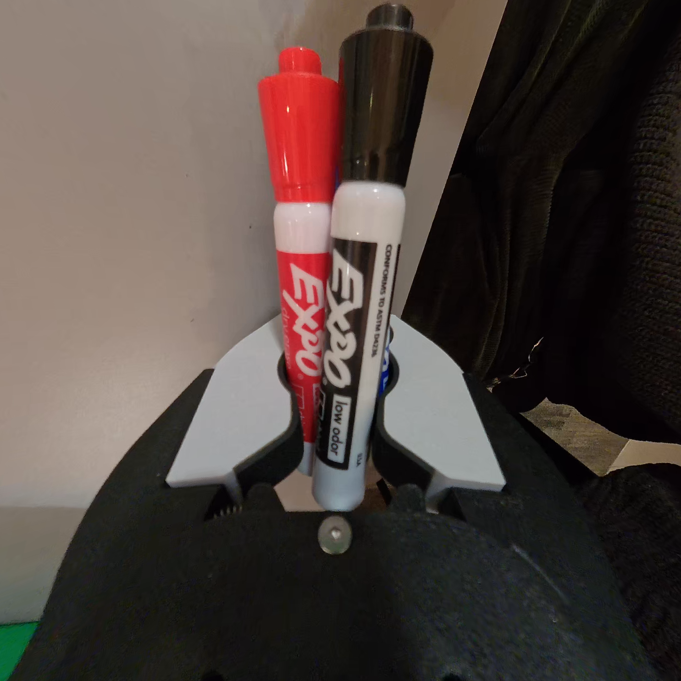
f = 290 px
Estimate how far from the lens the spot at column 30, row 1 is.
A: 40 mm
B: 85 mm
B: 85 mm

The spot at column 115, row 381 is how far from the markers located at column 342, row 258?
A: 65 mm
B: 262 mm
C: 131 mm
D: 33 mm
C: 131 mm

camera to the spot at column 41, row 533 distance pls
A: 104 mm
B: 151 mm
B: 151 mm

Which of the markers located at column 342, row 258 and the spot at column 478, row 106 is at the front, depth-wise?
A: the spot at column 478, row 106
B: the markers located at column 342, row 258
B: the markers located at column 342, row 258

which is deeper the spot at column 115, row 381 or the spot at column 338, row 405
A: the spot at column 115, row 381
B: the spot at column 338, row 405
A: the spot at column 115, row 381

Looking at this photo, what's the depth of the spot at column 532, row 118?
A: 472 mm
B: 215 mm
B: 215 mm

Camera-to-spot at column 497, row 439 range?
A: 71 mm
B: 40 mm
A: 71 mm

